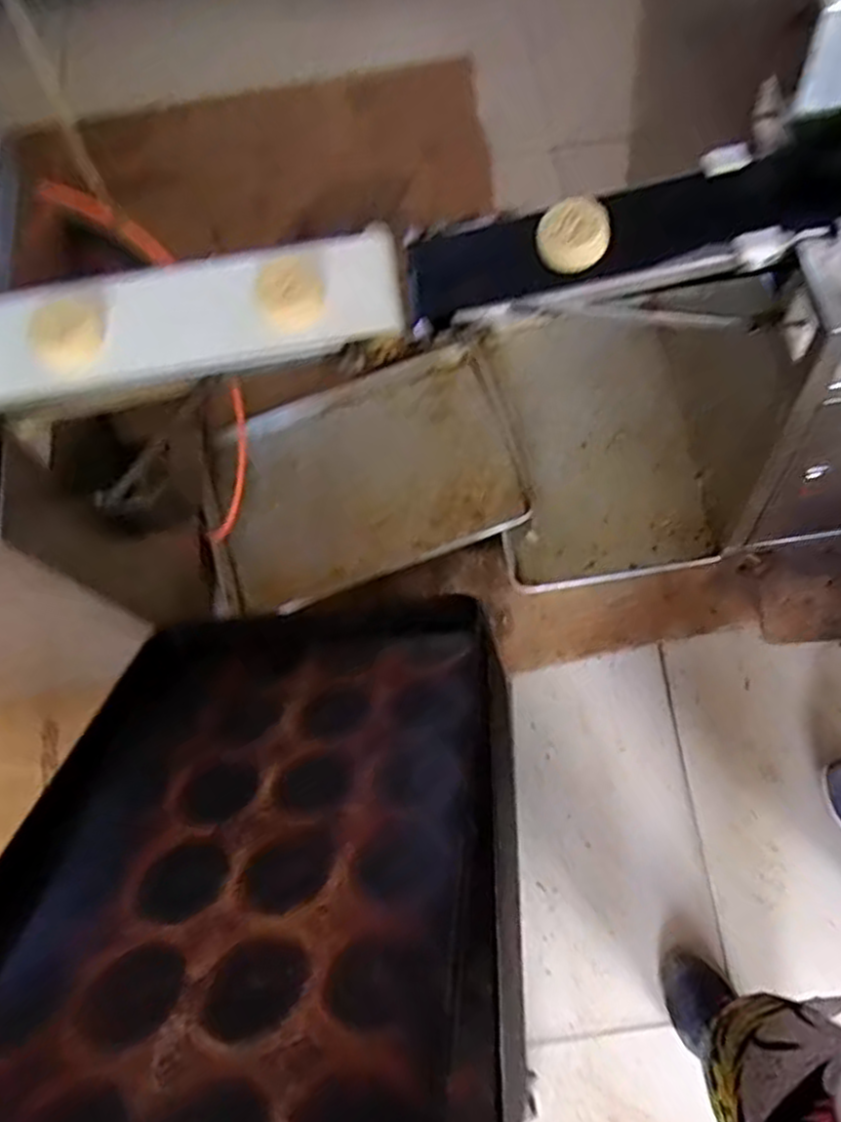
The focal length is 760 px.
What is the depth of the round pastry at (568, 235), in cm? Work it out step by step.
Endpoints: (573, 196), (573, 275)
Real size ≈ 8.2 cm
Size in pixels = 275 - 196 = 79 px
Distance = focal length * real size / size in pixels = 760 * 8.2 / 79 = 78.9 cm
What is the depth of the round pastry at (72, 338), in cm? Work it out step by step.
Endpoints: (28, 334), (105, 334)
Real size ≈ 8.1 cm
Size in pixels = 105 - 28 = 77 px
Distance = focal length * real size / size in pixels = 760 * 8.1 / 77 = 79.9 cm
